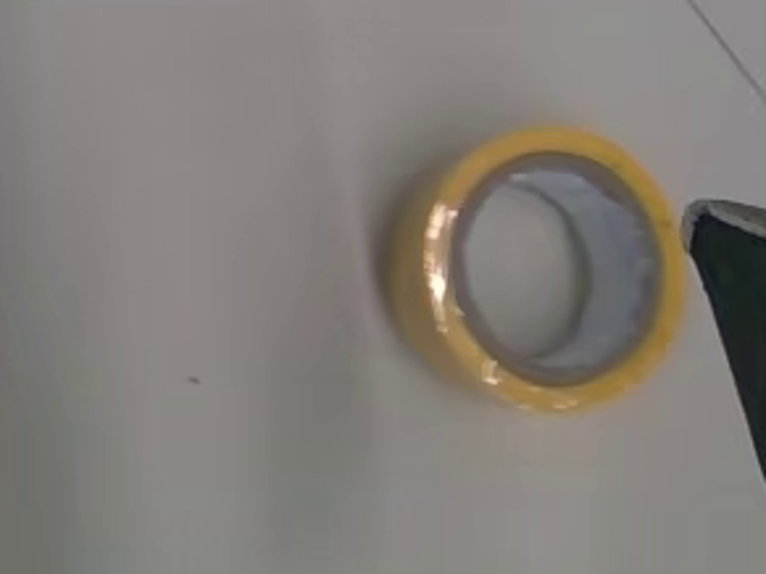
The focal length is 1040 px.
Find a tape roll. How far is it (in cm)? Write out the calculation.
Position in the image: (622, 225)
Endpoints: (535, 130), (535, 406)
Apparent span = 406 - 130 = 276 px
Real span ≈ 4.3 cm
Distance from the camera = focal length * real span / apparent span = 1040 * 4.3 / 276 = 16.2 cm
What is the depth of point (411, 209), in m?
0.167
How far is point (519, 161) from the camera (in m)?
0.164
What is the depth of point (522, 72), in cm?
17.8
